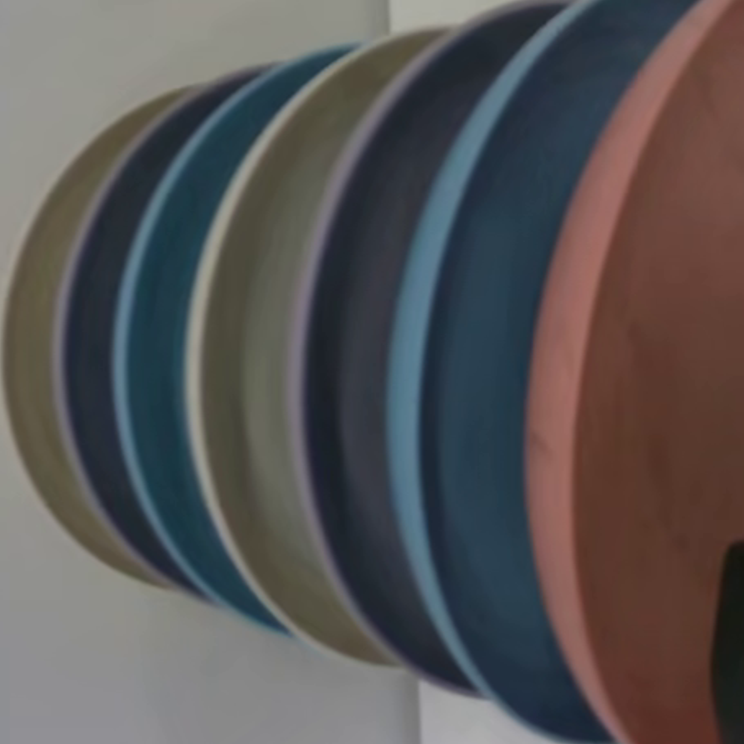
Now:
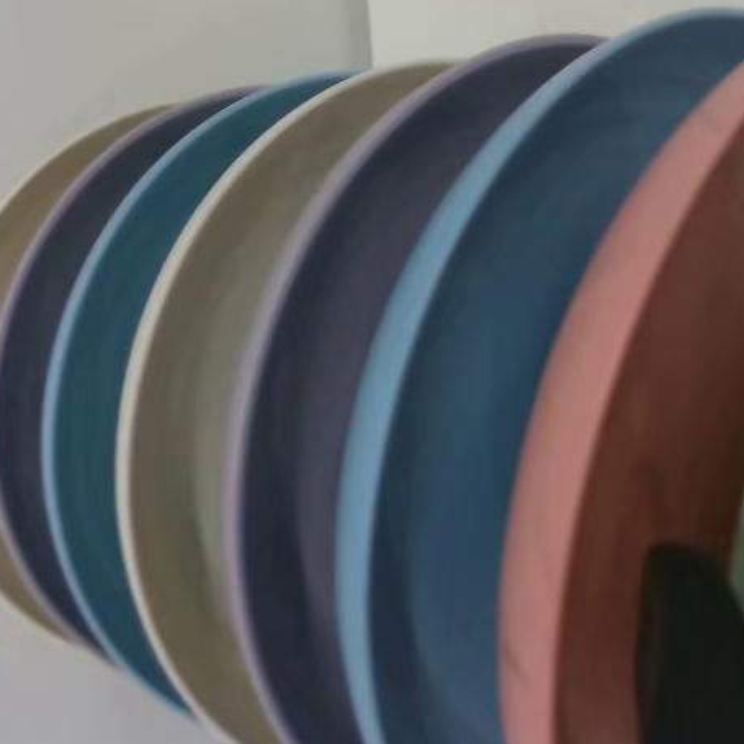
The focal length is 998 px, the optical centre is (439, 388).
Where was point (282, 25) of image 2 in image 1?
[299, 9]
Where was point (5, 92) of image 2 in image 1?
[51, 59]
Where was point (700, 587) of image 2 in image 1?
on the gripper
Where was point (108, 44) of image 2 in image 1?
[143, 20]
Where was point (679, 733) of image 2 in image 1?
on the gripper
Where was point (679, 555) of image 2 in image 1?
on the gripper
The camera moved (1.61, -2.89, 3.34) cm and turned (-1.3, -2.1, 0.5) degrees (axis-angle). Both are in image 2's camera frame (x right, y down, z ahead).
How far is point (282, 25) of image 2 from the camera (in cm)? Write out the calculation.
Match in image 1: (299, 9)
Lens distortion: small
With the camera's turn undone = (299, 9) rotated by (1.3, 2.1, -0.5) degrees = (332, -14)
Disparity in x = 332 - 282 = 50 px
Pixels from centre = 332 - 439 = -107 px
Depth = (focal length · move right - pixels from centre · move ahead) / disparity = (998 · 1.61 - (-107) · 3.34) / 50 = (1606.78 - (-357.38)) / 50 = 1964.16 / 50 = 39.3 cm
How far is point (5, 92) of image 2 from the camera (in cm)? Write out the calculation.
Match in image 1: (51, 59)
Lens distortion: small
With the camera's turn undone = (51, 59) rotated by (1.3, 2.1, -0.5) degrees = (87, 42)
Disparity in x = 87 - 5 = 82 px
Pixels from centre = 87 - 439 = -352 px
Depth = (focal length · move right - pixels from centre · move ahead) / disparity = (998 · 1.61 - (-352) · 3.34) / 82 = (1606.78 - (-1175.68)) / 82 = 2782.46 / 82 = 33.9 cm
